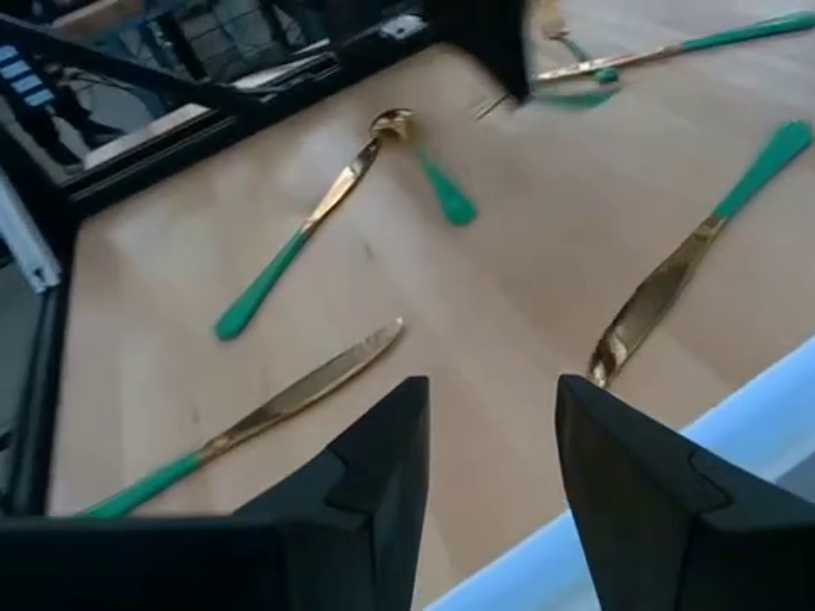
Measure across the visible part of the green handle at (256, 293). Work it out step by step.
Actual span ≈ 10.1 cm
Opposite edges: (219, 338), (307, 235)
Span in the image = √((307 − 219)² + (338 − 235)²) = 135 px
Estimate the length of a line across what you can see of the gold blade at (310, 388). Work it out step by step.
Actual span ≈ 12.7 cm
Opposite edges: (202, 457), (400, 331)
Span in the image = √((400 − 202)² + (457 − 331)²) = 235 px
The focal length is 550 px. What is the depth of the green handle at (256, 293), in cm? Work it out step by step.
Distance from the camera = focal length × actual span ÷ span in the image = 550 × 10.1 ÷ 135 = 41.1 cm
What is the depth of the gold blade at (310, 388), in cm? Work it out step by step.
Distance from the camera = focal length × actual span ÷ span in the image = 550 × 12.7 ÷ 235 = 29.7 cm
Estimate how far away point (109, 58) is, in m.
0.49
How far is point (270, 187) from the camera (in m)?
0.49
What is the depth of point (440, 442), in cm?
26.4
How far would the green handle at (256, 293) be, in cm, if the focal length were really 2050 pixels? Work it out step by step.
Distance from the camera = focal length × actual span ÷ span in the image = 2050 × 10.1 ÷ 135 = 153.4 cm
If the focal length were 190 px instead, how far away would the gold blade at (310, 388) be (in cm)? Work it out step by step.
Distance from the camera = focal length × actual span ÷ span in the image = 190 × 12.7 ÷ 235 = 10.3 cm
